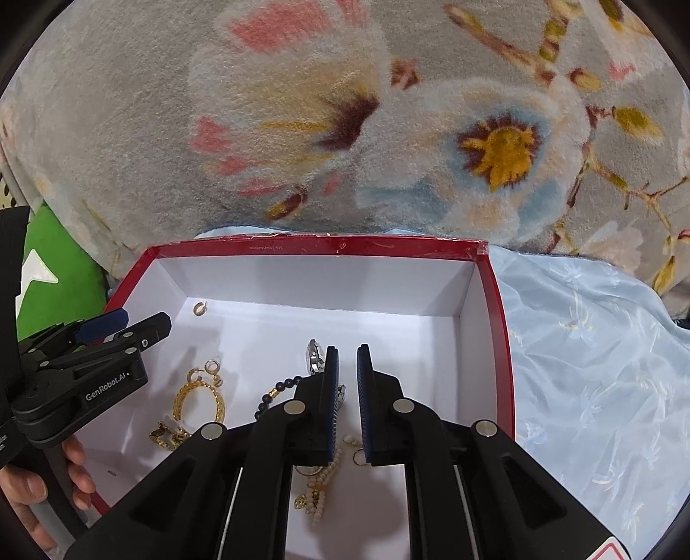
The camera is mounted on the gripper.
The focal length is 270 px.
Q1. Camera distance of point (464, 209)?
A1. The depth is 0.216 meters.

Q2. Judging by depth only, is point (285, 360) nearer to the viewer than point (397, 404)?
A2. No.

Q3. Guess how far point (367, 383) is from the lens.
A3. 0.093 meters.

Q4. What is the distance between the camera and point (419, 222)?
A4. 0.245 meters from the camera.

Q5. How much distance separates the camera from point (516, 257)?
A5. About 0.217 meters from the camera.

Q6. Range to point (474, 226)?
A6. 0.229 meters from the camera.

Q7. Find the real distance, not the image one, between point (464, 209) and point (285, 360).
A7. Just about 0.209 meters.

